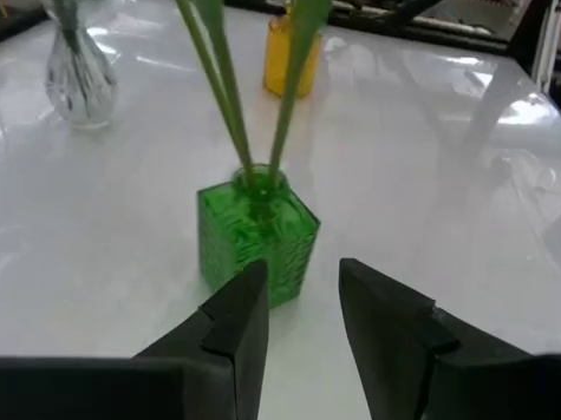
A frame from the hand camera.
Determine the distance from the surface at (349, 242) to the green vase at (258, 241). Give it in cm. ~12.6 cm
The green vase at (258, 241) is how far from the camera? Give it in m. ~0.194 m
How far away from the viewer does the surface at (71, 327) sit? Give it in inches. ~8.6 in
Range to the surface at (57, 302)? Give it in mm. ~228 mm
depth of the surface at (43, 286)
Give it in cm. ~23.5 cm
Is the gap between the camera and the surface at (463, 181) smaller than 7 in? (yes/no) no
